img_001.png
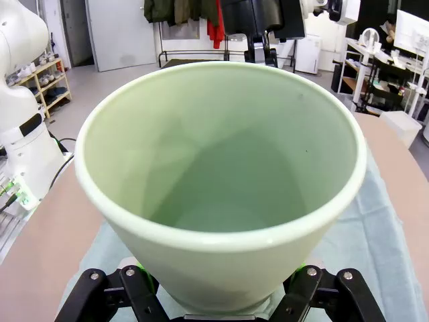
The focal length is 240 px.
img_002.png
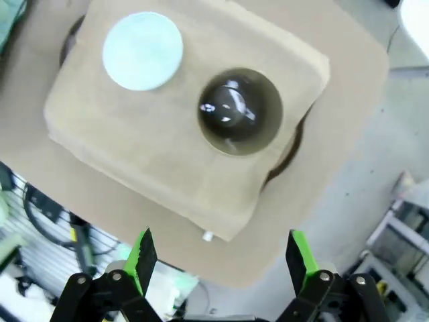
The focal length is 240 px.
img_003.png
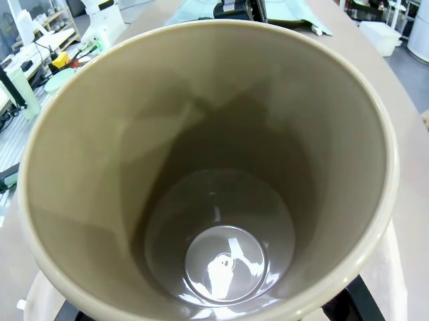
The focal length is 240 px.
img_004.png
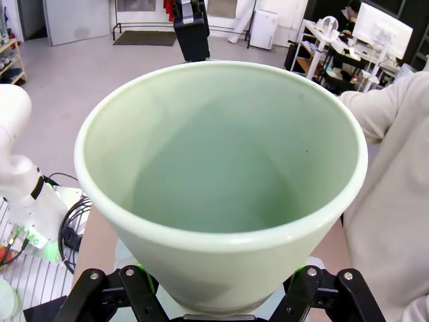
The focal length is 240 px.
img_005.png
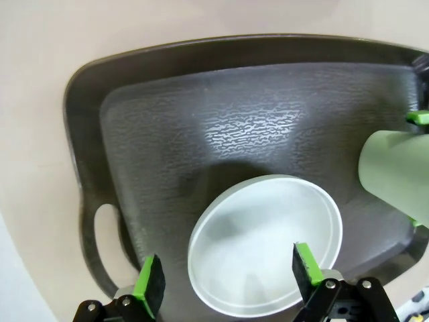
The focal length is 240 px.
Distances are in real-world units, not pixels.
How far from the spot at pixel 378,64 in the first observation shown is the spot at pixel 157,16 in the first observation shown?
About 2.85 m
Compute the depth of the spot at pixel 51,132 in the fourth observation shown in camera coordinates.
About 1.78 m
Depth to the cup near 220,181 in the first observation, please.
About 0.14 m
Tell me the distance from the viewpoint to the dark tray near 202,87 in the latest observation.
About 0.17 m
